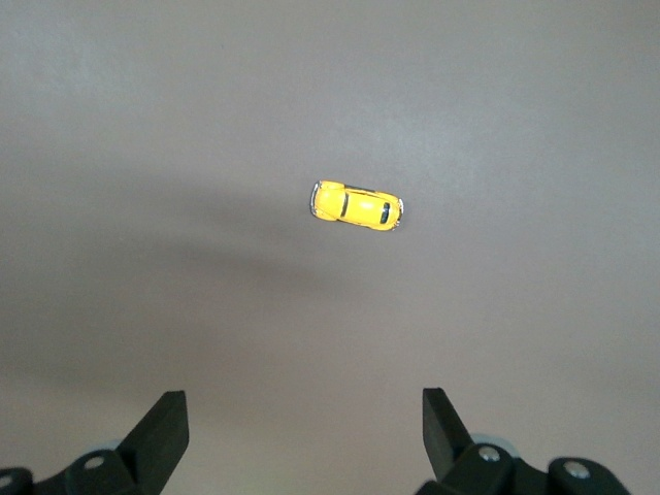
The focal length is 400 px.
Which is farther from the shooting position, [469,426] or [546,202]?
[469,426]

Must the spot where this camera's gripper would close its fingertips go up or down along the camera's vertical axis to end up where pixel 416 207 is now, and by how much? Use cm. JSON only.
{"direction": "up", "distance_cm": 11.1}

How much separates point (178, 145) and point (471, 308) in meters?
0.42

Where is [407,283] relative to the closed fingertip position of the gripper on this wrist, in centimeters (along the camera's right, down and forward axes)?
(10.8, -1.6, 35.3)

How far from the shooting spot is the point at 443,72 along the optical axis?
1.524 ft

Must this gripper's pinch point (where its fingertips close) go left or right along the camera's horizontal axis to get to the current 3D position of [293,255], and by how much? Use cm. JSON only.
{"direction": "left", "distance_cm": 3.9}

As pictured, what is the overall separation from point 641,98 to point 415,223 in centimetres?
29.8

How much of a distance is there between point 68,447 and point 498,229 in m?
0.68

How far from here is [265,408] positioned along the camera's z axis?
0.56m

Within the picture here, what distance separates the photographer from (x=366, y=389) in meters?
0.55

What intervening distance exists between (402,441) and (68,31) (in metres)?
0.68

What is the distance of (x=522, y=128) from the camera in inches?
18.66

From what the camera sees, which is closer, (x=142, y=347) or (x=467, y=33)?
(x=467, y=33)

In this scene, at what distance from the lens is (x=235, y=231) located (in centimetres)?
51.0

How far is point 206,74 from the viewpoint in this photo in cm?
47.2

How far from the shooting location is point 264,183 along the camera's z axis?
0.50m

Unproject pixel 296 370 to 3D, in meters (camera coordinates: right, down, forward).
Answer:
(-0.049, 0.166, 0.545)

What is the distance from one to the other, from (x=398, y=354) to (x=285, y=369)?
6.12 inches

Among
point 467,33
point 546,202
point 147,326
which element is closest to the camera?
point 467,33

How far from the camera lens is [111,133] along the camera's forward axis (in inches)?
19.25

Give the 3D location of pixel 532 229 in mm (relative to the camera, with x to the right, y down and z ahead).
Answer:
(251, -25, 497)

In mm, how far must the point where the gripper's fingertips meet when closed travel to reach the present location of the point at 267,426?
450

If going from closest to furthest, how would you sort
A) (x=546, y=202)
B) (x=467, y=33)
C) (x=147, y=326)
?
1. (x=467, y=33)
2. (x=546, y=202)
3. (x=147, y=326)

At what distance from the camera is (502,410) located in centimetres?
54.7

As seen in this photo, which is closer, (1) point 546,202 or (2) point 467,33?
(2) point 467,33

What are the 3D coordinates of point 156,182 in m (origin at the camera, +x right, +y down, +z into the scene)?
(-0.222, -0.084, 0.500)

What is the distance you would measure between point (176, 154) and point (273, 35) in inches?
7.21
